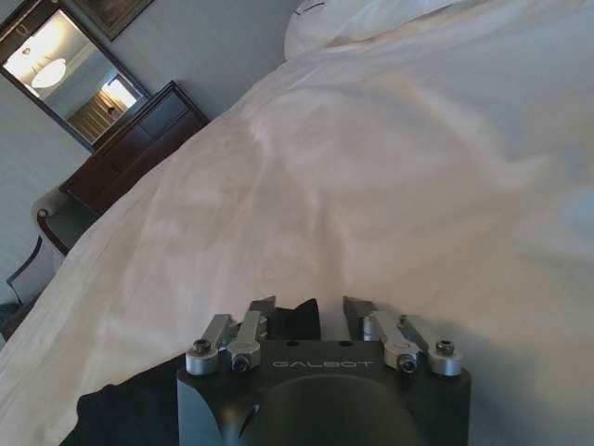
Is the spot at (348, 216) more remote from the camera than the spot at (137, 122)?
no

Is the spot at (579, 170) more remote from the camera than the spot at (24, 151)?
no

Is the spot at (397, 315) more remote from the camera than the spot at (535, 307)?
yes

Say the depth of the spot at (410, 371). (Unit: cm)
11.7 centimeters

